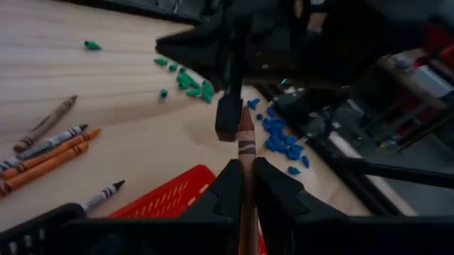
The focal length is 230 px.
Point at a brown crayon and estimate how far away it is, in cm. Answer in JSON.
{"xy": [51, 120], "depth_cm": 23.6}
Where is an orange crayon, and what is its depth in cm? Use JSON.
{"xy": [13, 171], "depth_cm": 18.9}
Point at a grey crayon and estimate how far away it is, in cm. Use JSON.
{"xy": [55, 140], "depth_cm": 22.2}
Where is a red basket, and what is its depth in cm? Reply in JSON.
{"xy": [164, 204], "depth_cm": 21.1}
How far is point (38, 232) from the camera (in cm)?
14.3
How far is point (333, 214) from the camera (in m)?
0.058
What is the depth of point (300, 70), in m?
0.209
